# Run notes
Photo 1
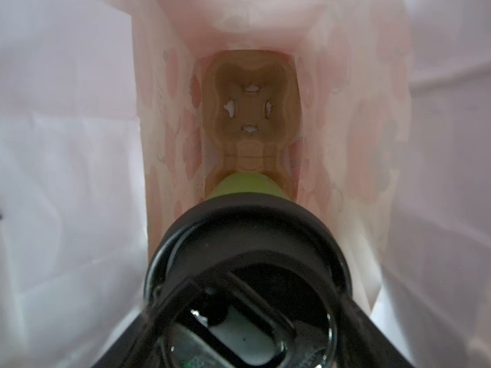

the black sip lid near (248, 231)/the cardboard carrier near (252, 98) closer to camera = the black sip lid
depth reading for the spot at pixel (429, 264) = 0.08 metres
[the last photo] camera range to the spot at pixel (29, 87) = 0.06 metres
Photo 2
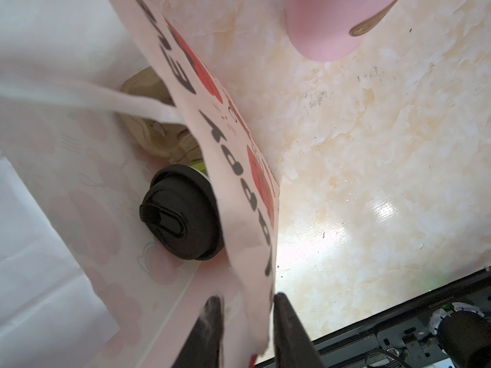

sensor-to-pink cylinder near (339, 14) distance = 0.17 metres
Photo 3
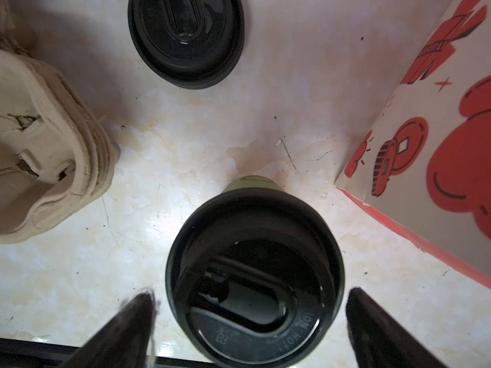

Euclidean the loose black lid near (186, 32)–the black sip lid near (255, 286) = 0.17 metres
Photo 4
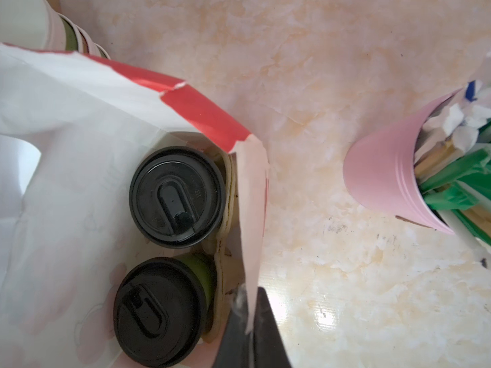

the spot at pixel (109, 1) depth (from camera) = 0.37 metres
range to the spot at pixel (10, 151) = 0.11 metres
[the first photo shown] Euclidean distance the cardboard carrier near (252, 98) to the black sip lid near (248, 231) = 0.23 metres
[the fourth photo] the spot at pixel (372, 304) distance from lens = 0.32 metres
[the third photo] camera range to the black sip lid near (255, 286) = 0.10 metres
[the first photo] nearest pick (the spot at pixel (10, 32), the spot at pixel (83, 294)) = the spot at pixel (10, 32)
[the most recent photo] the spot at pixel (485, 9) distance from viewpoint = 0.29 metres
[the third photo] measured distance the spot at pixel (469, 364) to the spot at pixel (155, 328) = 0.35 metres
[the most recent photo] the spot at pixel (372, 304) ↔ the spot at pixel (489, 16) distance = 0.41 metres
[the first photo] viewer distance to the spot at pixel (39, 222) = 0.07 metres
